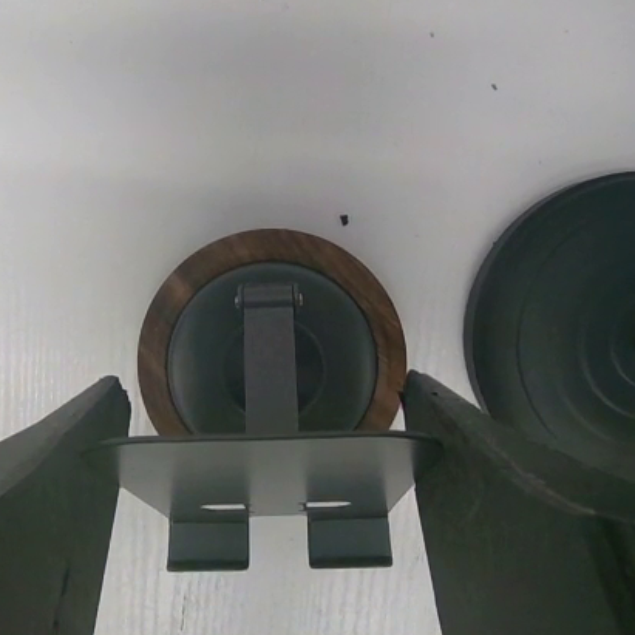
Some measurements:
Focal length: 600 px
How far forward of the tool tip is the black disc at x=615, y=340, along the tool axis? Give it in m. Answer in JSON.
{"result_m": 0.038}
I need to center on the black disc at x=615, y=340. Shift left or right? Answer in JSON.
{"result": "right"}
